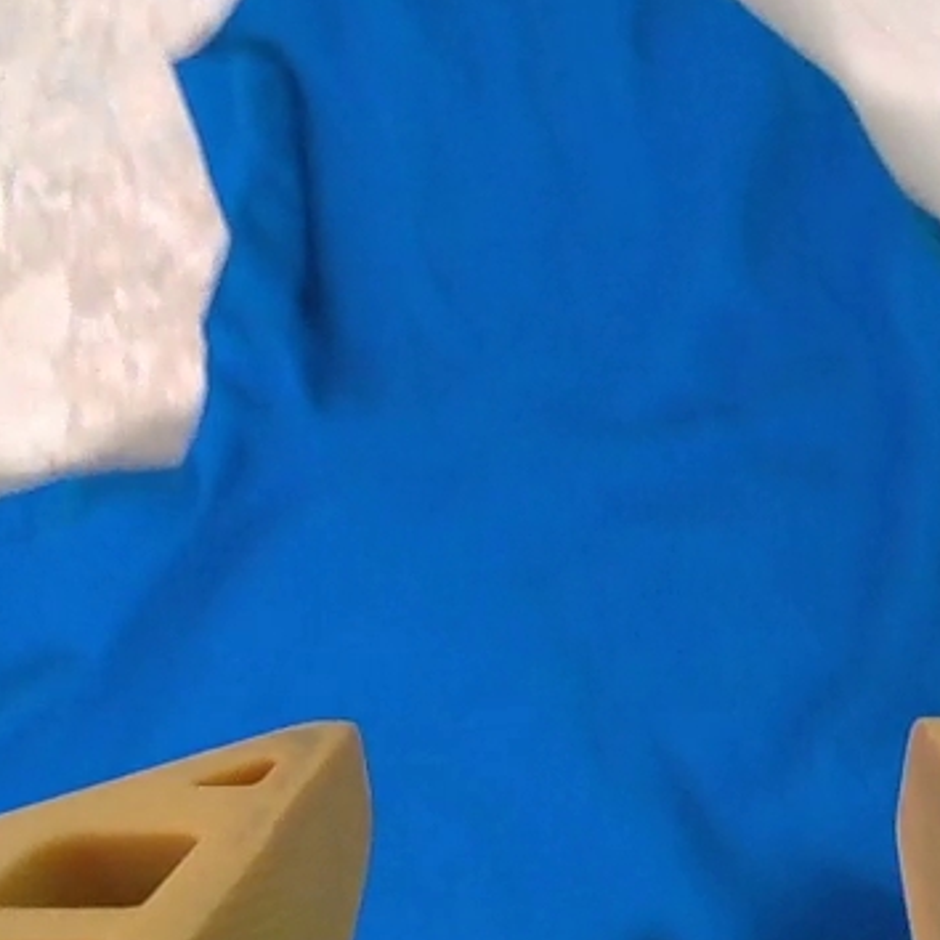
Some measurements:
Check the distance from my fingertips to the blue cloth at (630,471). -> approx. 6.8 inches
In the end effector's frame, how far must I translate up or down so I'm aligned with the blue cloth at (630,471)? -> down 2.6 inches
